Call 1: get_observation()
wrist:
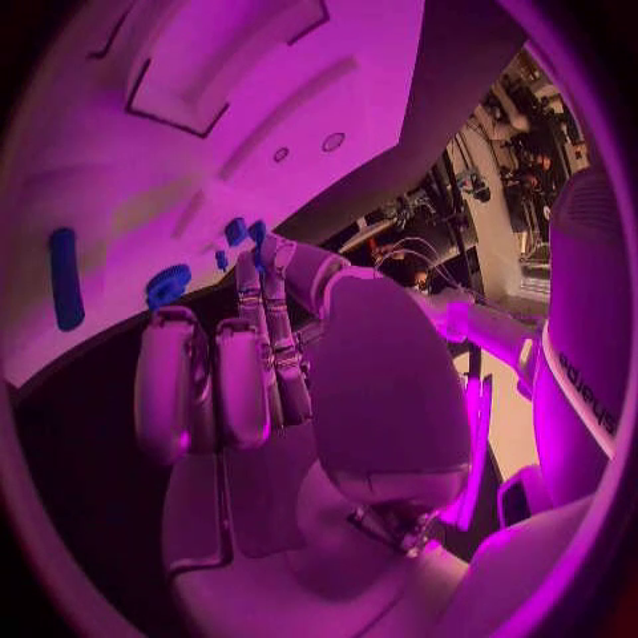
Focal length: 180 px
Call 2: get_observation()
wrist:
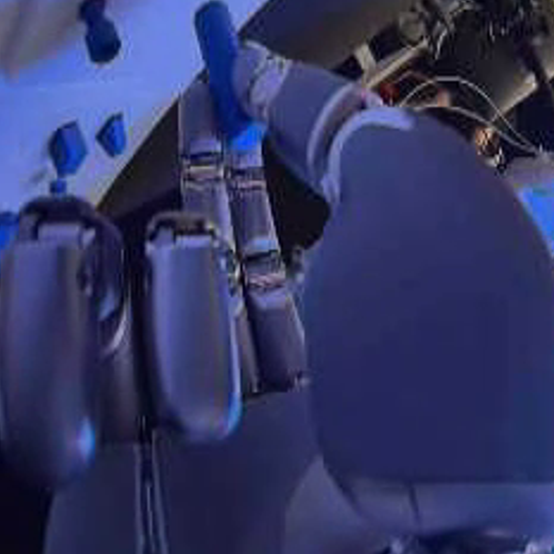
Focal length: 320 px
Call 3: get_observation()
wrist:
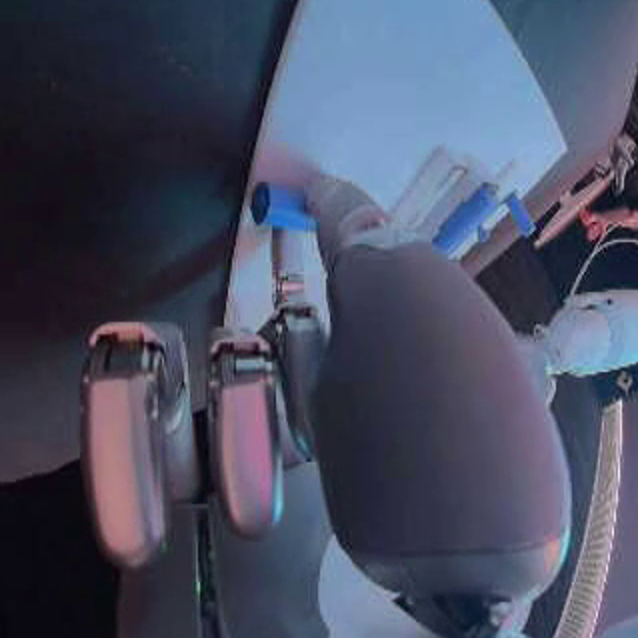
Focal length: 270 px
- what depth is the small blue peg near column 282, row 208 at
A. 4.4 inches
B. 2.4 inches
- A
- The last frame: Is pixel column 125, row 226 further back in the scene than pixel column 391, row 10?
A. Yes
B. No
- A
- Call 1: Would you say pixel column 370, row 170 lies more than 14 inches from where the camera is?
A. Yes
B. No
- B
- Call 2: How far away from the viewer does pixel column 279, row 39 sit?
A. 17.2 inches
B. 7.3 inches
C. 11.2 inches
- C
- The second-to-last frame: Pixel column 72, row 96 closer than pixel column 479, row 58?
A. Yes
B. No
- A
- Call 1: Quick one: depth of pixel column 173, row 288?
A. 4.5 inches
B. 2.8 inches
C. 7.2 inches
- C
